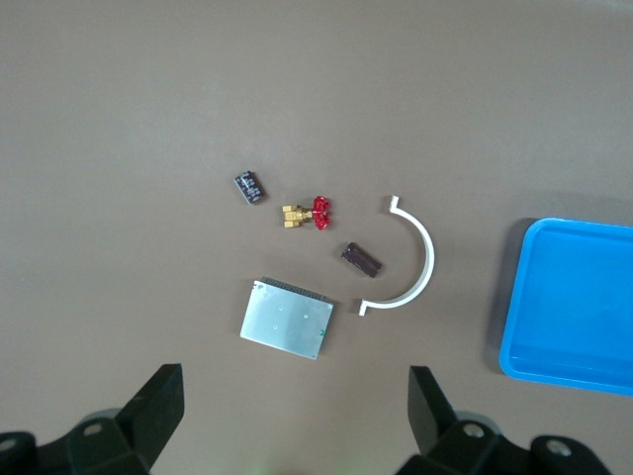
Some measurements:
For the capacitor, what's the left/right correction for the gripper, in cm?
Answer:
I'd say 7.5 centimeters to the right.
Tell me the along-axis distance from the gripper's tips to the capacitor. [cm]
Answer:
The capacitor: 44.0 centimeters.
